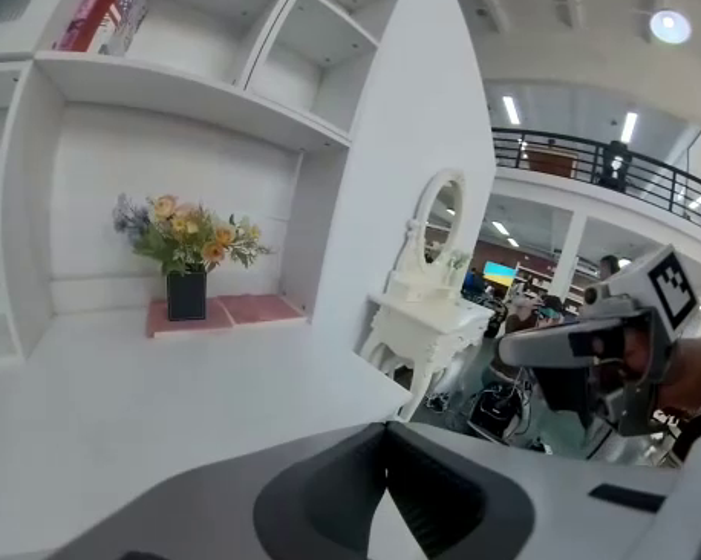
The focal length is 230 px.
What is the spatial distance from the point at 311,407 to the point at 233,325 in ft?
1.016

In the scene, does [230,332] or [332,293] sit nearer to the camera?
[230,332]

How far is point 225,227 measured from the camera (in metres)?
0.412

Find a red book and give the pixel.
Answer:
(104, 6)

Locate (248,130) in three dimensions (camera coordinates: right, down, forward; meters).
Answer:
(-0.286, -0.415, 0.584)

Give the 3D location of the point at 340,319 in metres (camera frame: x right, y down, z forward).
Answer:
(-0.050, 0.187, 1.107)

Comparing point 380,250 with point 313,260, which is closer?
point 313,260

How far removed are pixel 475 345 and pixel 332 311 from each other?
1.077 metres

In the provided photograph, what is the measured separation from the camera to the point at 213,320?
1.771 ft

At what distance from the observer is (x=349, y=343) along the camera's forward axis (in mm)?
1202

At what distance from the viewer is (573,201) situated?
2490 mm

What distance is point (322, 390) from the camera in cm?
40.5

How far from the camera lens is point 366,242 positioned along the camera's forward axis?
1.081m

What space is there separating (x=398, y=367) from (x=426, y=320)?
878mm

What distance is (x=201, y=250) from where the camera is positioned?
0.391m

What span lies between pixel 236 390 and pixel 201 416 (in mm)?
78

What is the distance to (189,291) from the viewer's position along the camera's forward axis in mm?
488

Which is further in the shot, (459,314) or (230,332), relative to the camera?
(459,314)
